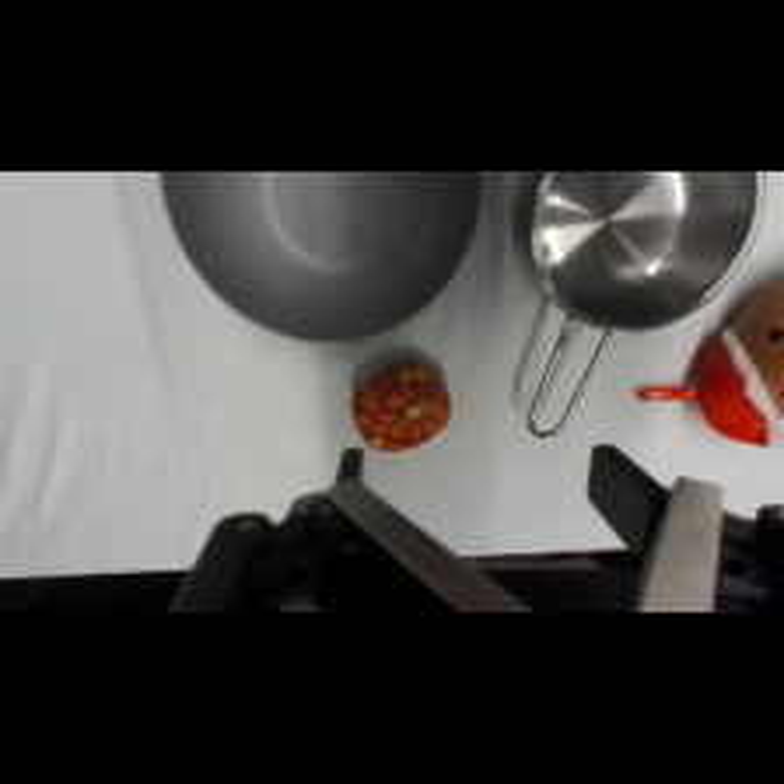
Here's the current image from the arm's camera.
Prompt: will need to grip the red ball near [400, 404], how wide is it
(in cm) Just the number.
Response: 6.7

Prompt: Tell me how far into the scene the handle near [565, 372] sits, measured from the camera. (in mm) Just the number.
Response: 333

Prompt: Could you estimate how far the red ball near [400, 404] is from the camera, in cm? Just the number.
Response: 29.2

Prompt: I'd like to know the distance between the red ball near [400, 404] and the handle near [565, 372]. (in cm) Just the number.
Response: 13.8

